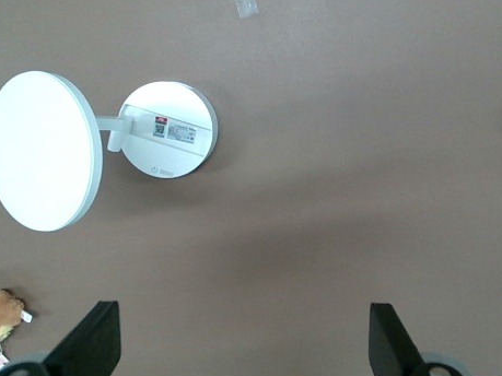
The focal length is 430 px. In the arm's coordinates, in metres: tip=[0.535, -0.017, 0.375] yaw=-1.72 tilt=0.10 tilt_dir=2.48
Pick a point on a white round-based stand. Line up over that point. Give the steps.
White round-based stand: at (44, 150)
Where the gripper would land: (278, 149)
Gap right in the picture: about -0.160 m
Gap up in the picture: about 0.042 m
Picture right, in the arm's axes = (cos(yaw), sin(yaw)) = (cos(-1.72), sin(-1.72)) = (-0.149, -0.989)
Picture up, in the arm's axes = (-sin(yaw), cos(yaw)) = (0.989, -0.149)
Move = gap right * picture right + gap up * picture up = -0.160 * (-0.149, -0.989) + 0.042 * (0.989, -0.149) = (0.065, 0.152) m
Target = tip + move = (0.535, -0.017) + (0.065, 0.152) = (0.600, 0.135) m
Distance to move = sqrt(0.065^2 + 0.152^2) = 0.165 m
Lined up before moving (within 0.02 m)? 0.165 >= 0.02, so no
